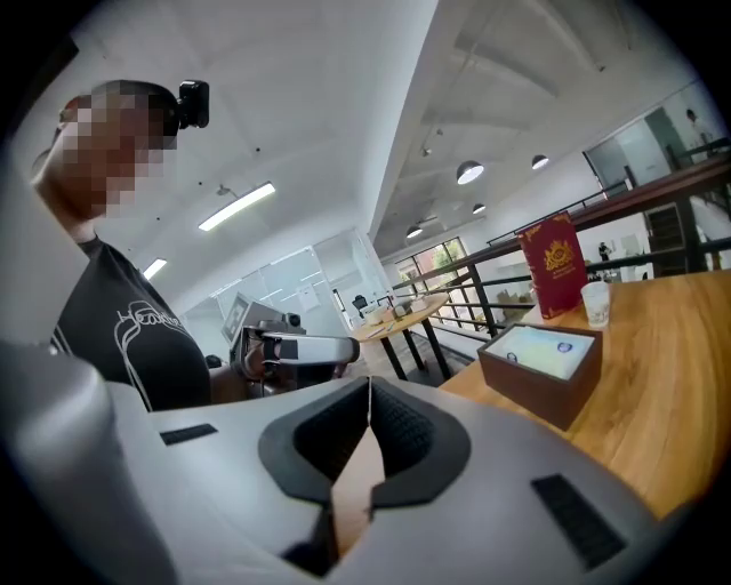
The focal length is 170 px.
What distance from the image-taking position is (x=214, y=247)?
9.274 ft

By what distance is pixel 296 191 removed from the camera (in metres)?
2.849

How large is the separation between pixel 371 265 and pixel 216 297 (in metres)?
3.283

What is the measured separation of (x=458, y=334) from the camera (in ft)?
6.121

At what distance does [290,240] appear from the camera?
10.344ft

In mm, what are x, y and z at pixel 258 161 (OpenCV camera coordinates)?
(-1743, -2076, 2074)

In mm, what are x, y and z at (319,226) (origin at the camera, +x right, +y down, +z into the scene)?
(-979, -1303, 3239)

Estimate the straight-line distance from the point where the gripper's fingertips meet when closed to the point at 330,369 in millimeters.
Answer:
104

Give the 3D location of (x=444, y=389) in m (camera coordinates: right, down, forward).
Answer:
(0.193, 0.245, 0.383)

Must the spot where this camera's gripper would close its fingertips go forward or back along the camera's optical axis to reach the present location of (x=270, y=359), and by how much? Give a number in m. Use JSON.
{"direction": "forward", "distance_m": 0.066}

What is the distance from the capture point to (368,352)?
3.430 m

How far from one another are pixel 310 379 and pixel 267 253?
11.742 ft

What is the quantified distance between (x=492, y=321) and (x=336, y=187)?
3551mm

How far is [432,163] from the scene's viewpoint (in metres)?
3.587

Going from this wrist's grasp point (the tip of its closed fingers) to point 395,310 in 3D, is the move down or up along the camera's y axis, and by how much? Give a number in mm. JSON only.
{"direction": "down", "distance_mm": 102}

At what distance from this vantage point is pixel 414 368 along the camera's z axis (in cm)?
198.7

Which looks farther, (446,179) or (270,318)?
(446,179)

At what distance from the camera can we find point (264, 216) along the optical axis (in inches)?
114.83

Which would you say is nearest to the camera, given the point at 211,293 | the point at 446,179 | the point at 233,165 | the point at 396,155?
the point at 396,155

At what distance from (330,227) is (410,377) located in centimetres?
294.6

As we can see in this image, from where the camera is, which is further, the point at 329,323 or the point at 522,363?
the point at 329,323

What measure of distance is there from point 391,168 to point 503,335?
6.387 ft

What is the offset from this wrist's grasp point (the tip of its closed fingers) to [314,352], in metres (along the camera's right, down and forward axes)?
(-0.045, 0.005, 0.050)

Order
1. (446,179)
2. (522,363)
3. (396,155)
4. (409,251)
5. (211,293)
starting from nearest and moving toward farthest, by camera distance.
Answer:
(522,363), (396,155), (211,293), (446,179), (409,251)

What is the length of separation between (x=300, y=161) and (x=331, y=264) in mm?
1978

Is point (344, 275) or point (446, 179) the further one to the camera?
point (446, 179)

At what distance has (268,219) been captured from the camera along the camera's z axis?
301.9cm
